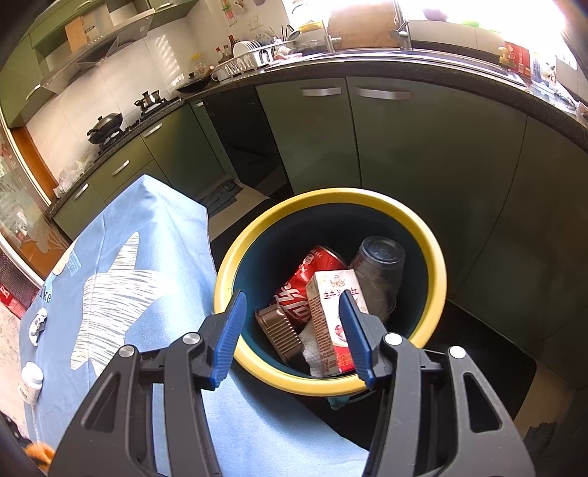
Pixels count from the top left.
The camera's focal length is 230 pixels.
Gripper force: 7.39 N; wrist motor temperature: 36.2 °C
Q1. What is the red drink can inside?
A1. The round yellow-rimmed container

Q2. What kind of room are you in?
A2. A kitchen

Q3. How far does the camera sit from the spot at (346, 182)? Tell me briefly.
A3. Roughly 70.1cm.

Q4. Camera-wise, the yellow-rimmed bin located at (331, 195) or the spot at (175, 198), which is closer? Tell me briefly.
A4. The yellow-rimmed bin located at (331, 195) is nearer.

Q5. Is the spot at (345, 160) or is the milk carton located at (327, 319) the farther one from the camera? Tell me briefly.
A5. The spot at (345, 160).

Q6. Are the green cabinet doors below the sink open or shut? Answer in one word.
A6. Shut

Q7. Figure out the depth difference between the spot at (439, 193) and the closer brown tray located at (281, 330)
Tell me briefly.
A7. Close to 22.3cm.

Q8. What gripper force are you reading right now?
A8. 7.39 N

